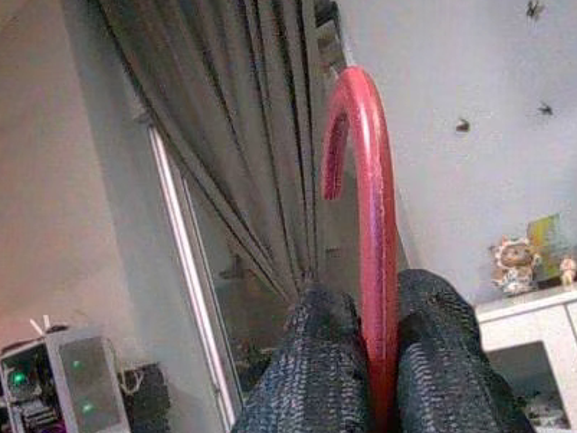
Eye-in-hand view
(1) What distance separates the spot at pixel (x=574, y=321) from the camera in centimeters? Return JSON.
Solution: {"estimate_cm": 109.1}
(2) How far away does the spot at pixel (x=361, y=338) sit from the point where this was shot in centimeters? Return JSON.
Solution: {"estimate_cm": 7.3}
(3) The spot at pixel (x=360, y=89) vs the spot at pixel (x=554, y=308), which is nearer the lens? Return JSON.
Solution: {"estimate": "spot at pixel (x=360, y=89)"}
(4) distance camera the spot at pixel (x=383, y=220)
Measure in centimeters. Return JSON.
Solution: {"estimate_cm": 7.0}
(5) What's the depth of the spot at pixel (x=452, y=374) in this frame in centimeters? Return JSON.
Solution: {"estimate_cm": 6.4}
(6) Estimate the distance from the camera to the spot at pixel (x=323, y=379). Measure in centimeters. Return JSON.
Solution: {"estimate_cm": 6.4}
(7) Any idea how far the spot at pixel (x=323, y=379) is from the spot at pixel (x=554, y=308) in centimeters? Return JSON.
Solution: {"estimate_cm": 118.5}
